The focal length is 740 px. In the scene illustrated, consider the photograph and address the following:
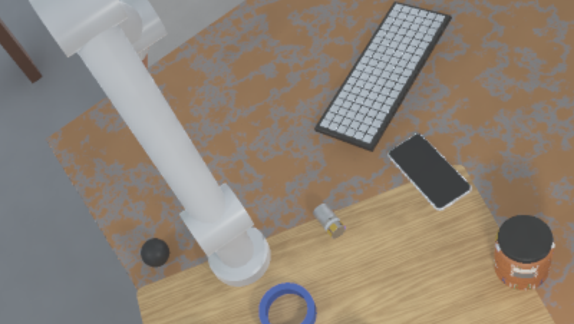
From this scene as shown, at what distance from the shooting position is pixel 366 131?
1.48m

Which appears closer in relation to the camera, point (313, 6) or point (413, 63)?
point (413, 63)

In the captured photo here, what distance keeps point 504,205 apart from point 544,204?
65mm

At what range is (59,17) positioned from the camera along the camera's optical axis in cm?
90.8

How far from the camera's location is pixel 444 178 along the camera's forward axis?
4.583 feet

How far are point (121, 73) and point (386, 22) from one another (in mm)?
774

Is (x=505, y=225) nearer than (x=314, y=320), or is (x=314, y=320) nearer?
(x=505, y=225)

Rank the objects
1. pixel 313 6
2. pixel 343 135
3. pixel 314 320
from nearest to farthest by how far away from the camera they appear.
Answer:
pixel 314 320
pixel 343 135
pixel 313 6

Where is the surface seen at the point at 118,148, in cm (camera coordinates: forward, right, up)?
(160.8, -37.4, 3.0)

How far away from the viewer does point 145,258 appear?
1.40 metres

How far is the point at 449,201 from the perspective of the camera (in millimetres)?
1371

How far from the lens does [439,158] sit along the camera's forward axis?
1.42 m

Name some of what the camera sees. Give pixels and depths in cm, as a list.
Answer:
- phone (429, 172): 140.9 cm
- keyboard (382, 75): 153.8 cm

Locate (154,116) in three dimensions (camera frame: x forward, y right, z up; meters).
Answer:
(1.057, -0.193, 0.066)

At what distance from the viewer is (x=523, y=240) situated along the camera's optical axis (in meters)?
1.19

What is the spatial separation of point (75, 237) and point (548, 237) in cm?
172.5

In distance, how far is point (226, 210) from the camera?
1.23m

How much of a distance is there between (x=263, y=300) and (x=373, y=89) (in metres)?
0.49
